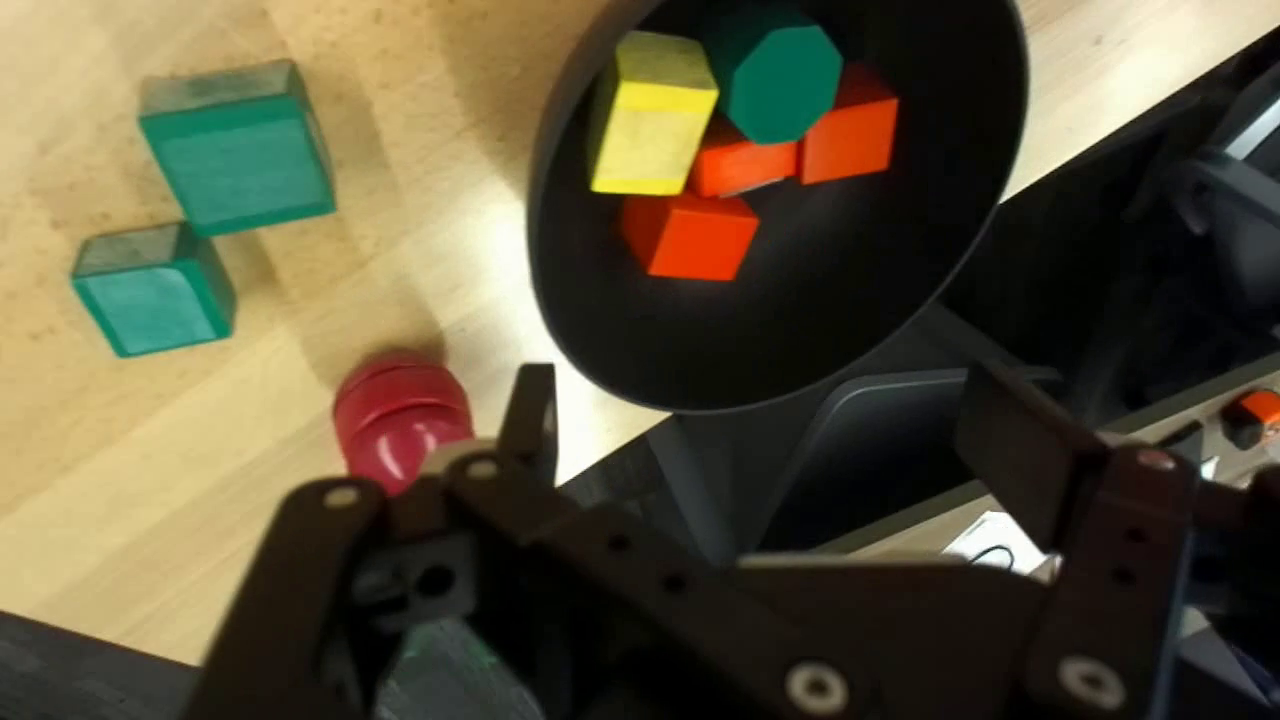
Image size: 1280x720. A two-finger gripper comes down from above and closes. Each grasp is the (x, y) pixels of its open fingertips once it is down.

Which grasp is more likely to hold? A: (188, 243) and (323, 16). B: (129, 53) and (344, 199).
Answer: B

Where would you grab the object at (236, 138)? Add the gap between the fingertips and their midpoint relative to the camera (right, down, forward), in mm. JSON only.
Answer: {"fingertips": [[131, 155], [356, 120]], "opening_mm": 63, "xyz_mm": [-118, -68, 220]}

